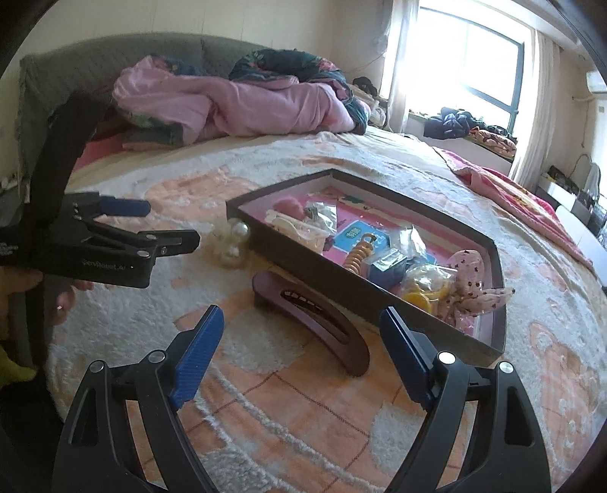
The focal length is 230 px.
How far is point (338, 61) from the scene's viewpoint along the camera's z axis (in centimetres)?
215.1

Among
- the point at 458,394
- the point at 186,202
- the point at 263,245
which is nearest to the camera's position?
the point at 458,394

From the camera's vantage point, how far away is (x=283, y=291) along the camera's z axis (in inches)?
6.76

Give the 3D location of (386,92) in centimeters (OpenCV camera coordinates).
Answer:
(95.2, -173.9, 203.8)

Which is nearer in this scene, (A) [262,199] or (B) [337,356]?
(B) [337,356]

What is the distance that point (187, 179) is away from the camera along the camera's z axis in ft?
1.26

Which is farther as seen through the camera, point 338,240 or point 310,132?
point 310,132

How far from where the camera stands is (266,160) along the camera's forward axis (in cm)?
49.6

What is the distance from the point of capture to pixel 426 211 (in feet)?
1.04

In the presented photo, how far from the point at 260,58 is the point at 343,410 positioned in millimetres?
1352

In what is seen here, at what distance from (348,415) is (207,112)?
2.614 feet

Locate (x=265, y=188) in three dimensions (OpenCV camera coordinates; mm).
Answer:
(-45, -76, 284)

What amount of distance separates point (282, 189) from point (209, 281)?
0.17 meters

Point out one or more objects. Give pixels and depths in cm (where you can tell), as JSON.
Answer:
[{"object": "spiral hair tie", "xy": [359, 256]}, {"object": "spotted pink bow", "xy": [474, 284], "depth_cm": 17.9}, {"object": "dark maroon hair clip", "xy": [315, 315], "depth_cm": 16.4}]

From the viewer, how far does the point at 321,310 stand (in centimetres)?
16.5

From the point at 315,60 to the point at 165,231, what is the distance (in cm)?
139.9

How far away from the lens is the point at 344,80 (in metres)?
1.06

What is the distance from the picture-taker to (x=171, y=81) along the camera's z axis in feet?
1.87
